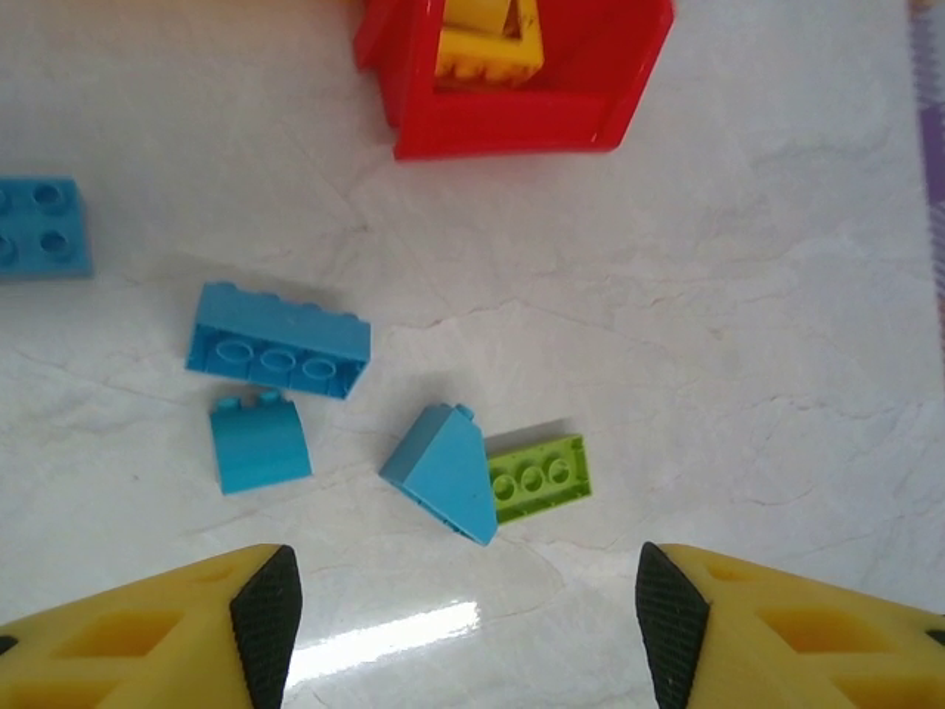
### Measuring the gap starting at the blue brick at (257, 338) and ending at the gripper, which direction would the ruler point, from the camera's view, right or left?
right

### Hooking the blue brick at (257, 338) and towing it leftward across the picture would take it which way, away from the centre or toward the centre?
away from the centre

